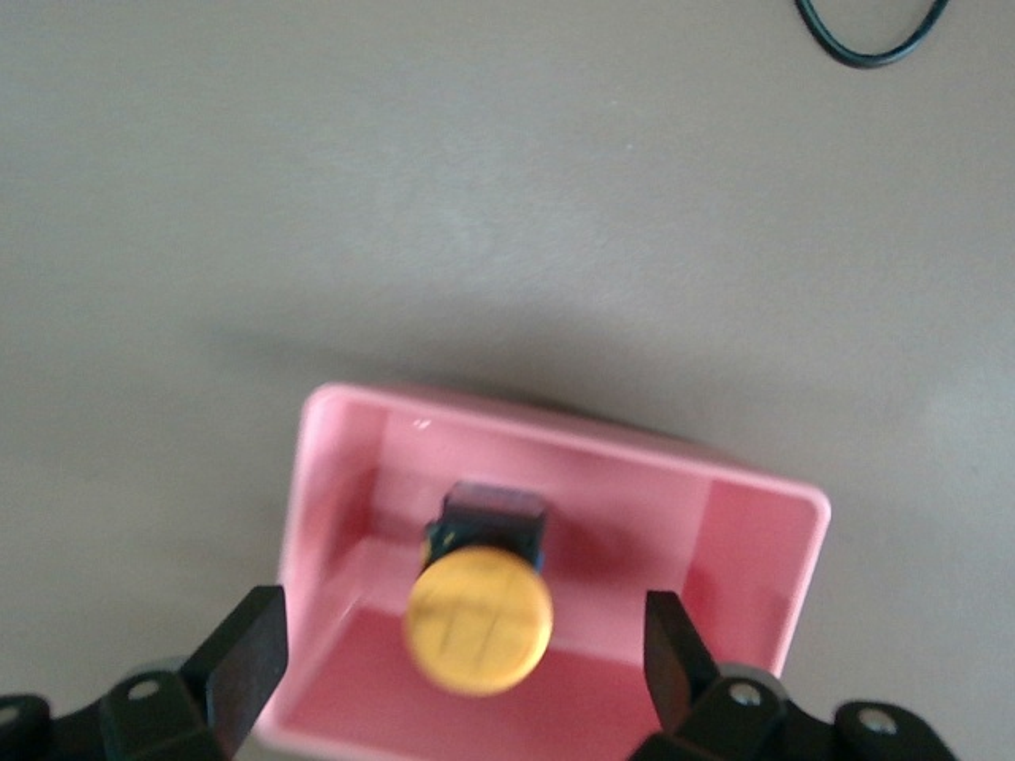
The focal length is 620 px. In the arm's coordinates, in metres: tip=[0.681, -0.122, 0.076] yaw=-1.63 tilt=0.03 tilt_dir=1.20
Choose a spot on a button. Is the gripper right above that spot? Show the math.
Button: pixel (478, 620)
Going straight down, the gripper lands at: (471, 606)
Gap right in the picture ≈ 0.002 m
Gap up in the picture ≈ -0.001 m
Picture right, in the arm's axes = (cos(yaw), sin(yaw)) = (cos(-1.63), sin(-1.63)) = (-0.059, -0.998)
Picture up, in the arm's axes = (-sin(yaw), cos(yaw)) = (0.998, -0.059)
Move = gap right * picture right + gap up * picture up = 0.002 * (-0.059, -0.998) + (-0.001) * (0.998, -0.059) = (-0.001, -0.002) m
Target = tip + move = (0.681, -0.122) + (-0.001, -0.002) = (0.680, -0.124) m
Length of the move = sqrt((-0.001)^2 + (-0.002)^2) = 0.002 m
Lined up (within 0.02 m)? 0.002 < 0.02, so yes
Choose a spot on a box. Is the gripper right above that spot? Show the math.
Box: pixel (746, 555)
Going straight down, the gripper lands at: (471, 606)
Gap right in the picture ≈ 0.087 m
Gap up in the picture ≈ -0.002 m
Picture right, in the arm's axes = (cos(yaw), sin(yaw)) = (cos(-1.63), sin(-1.63)) = (-0.059, -0.998)
Picture up, in the arm's axes = (-sin(yaw), cos(yaw)) = (0.998, -0.059)
Move = gap right * picture right + gap up * picture up = 0.087 * (-0.059, -0.998) + (-0.002) * (0.998, -0.059) = (-0.007, -0.087) m
Target = tip + move = (0.681, -0.122) + (-0.007, -0.087) = (0.674, -0.209) m
Length of the move = sqrt((-0.007)^2 + (-0.087)^2) = 0.087 m
Lined up (within 0.02 m)? 0.087 >= 0.02, so no
